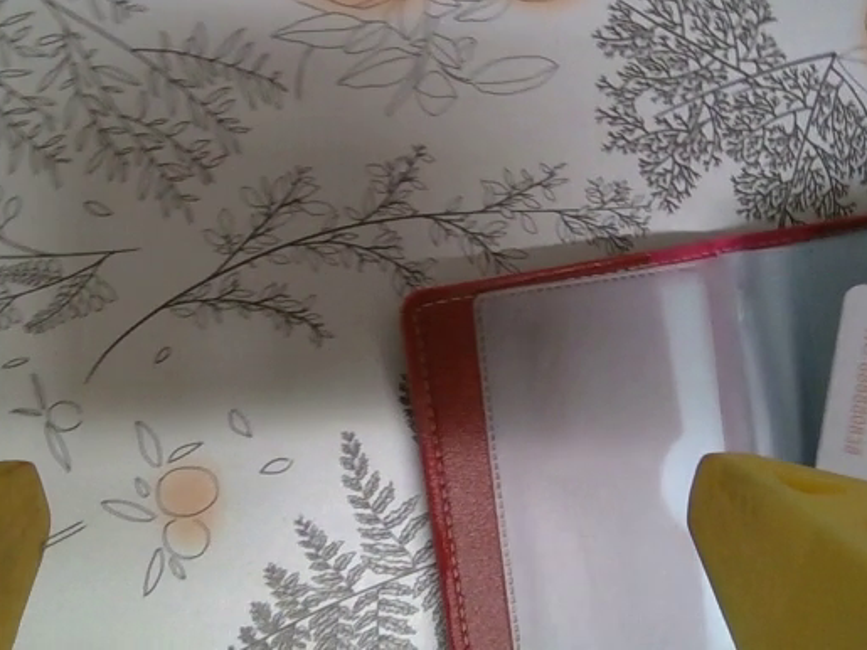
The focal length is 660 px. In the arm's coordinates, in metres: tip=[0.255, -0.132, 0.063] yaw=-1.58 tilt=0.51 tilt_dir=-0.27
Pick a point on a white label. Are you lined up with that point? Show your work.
White label: pixel (857, 381)
Where the gripper would land: (335, 413)
Error right in the picture ≈ 0.106 m
Error up in the picture ≈ 0.007 m
Picture right, in the arm's axes = (cos(yaw), sin(yaw)) = (cos(-1.58), sin(-1.58)) = (-0.009, -1.000)
Picture up, in the arm's axes = (-sin(yaw), cos(yaw)) = (1.000, -0.009)
Move = error right × picture right + error up × picture up = 0.106 × (-0.009, -1.000) + 0.007 × (1.000, -0.009) = (0.006, -0.106) m
Goal = tip + move = (0.255, -0.132) + (0.006, -0.106) = (0.261, -0.238) m
Length of the move = √(0.006² + (-0.106)²) = 0.106 m
Lined up (within 0.02 m)? 0.106 ≥ 0.02, so no
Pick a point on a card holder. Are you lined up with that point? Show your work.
Card holder: pixel (450, 482)
Where the gripper would land: (335, 413)
Error right in the picture ≈ 0.024 m
Error up in the picture ≈ -0.016 m
Picture right, in the arm's axes = (cos(yaw), sin(yaw)) = (cos(-1.58), sin(-1.58)) = (-0.009, -1.000)
Picture up, in the arm's axes = (-sin(yaw), cos(yaw)) = (1.000, -0.009)
Move = error right × picture right + error up × picture up = 0.024 × (-0.009, -1.000) + (-0.016) × (1.000, -0.009) = (-0.016, -0.024) m
Goal = tip + move = (0.255, -0.132) + (-0.016, -0.024) = (0.239, -0.156) m
Length of the move = √((-0.016)² + (-0.024)²) = 0.029 m
Lined up (within 0.02 m)? 0.029 ≥ 0.02, so no
